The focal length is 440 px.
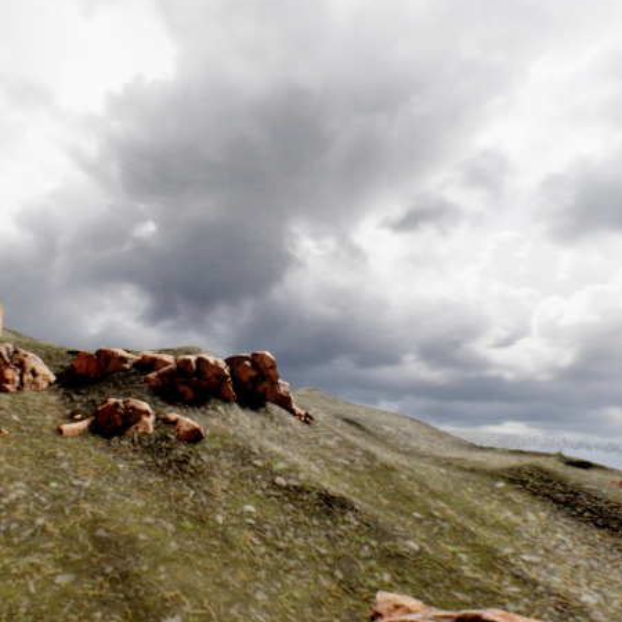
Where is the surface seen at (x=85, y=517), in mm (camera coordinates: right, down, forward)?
(-16741, 15079, 32264)

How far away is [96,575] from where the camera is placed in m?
27.5

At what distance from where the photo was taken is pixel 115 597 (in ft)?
86.0

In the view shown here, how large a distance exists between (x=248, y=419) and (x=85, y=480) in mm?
22899

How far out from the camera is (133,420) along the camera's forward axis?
155 ft

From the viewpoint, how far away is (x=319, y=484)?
46485 mm

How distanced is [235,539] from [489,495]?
36613 mm

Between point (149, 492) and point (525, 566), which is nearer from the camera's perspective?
point (149, 492)

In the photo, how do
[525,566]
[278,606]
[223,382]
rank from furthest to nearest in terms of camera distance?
[223,382] > [525,566] > [278,606]

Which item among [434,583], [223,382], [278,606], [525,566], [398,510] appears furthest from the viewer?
[223,382]

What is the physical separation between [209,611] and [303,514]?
15493 mm

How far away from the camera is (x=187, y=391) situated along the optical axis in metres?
54.4

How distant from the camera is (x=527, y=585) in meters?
40.8

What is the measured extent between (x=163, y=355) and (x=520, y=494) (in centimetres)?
4936

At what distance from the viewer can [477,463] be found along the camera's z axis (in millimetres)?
72294

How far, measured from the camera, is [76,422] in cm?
4648

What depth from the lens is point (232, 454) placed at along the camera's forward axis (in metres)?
46.8

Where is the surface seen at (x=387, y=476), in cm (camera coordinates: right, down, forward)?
(862, 1944, 5598)

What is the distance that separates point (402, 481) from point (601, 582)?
18979 mm

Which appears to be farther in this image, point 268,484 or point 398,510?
point 398,510

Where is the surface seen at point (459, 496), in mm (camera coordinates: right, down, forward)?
(17021, 21727, 56800)

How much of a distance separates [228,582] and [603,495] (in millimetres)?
52500

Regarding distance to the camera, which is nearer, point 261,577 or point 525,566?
point 261,577
